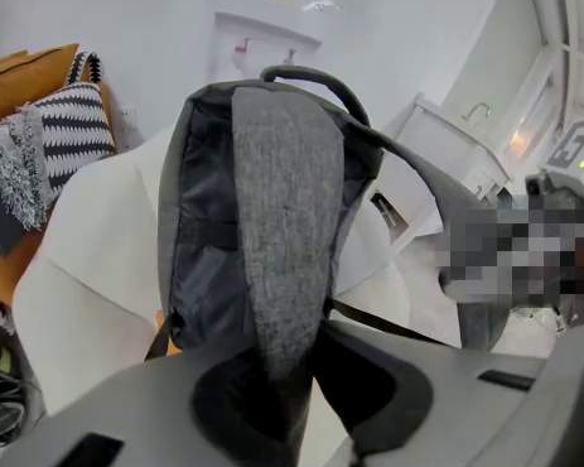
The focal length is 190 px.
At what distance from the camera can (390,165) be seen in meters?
1.035

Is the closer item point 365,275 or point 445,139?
point 365,275

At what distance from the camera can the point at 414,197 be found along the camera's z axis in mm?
928

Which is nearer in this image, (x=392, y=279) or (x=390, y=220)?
(x=392, y=279)

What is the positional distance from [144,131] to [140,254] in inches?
23.17

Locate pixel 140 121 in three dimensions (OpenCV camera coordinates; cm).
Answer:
(-58.0, -42.4, 55.1)

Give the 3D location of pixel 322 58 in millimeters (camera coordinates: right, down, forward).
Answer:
(71, -419, 354)

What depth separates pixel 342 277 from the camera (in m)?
0.482

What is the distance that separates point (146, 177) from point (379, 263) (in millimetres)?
581

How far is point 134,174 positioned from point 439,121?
1203mm

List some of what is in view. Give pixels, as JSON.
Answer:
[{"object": "grey strap", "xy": [444, 187]}]

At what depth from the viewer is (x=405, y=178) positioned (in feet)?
3.156

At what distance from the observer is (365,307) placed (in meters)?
0.467

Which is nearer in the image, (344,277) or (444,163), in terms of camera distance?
(344,277)

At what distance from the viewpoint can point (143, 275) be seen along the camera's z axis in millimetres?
324

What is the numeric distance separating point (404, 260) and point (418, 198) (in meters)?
0.389

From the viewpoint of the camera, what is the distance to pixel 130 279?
0.305 metres

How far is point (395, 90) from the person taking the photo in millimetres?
727
